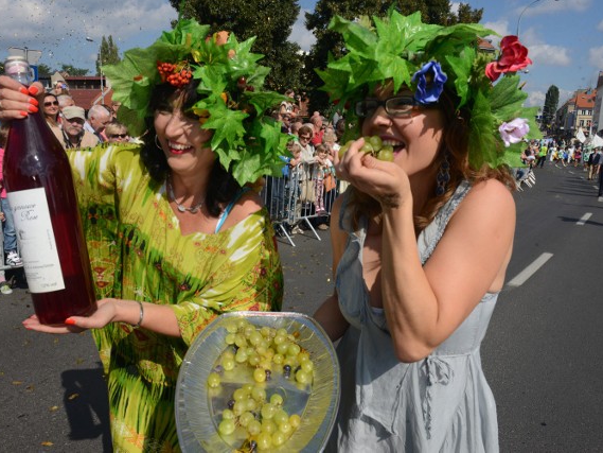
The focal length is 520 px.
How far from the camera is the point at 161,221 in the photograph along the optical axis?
6.21 feet

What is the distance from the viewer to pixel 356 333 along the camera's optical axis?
1.75 meters

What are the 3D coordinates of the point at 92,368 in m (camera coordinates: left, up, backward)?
(1.63, -1.11, -4.04)

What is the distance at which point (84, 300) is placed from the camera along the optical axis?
4.84 feet

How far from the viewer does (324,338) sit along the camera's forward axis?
1452 mm

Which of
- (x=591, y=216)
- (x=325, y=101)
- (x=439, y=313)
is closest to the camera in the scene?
(x=439, y=313)

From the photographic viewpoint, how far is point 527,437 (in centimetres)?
349

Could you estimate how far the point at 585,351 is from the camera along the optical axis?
16.0 feet

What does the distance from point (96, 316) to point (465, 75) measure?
126 cm

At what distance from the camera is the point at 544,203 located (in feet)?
53.1

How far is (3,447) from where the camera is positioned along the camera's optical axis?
308 cm

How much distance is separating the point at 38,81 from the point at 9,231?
16.5 feet

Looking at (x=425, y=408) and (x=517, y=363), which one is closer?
(x=425, y=408)

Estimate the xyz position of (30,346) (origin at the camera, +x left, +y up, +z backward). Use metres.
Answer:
(2.28, -1.01, -4.36)

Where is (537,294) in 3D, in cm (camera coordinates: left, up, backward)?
(-293, -84, -654)

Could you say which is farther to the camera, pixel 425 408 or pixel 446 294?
pixel 425 408

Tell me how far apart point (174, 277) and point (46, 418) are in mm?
2245

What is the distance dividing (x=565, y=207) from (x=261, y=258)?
51.4ft

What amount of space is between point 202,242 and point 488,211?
3.13ft

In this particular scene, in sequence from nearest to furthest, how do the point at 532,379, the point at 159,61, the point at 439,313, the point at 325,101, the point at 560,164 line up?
the point at 439,313 → the point at 159,61 → the point at 532,379 → the point at 325,101 → the point at 560,164

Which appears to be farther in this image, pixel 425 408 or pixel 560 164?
pixel 560 164

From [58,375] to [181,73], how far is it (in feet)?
9.96

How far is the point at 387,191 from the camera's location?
1229 millimetres
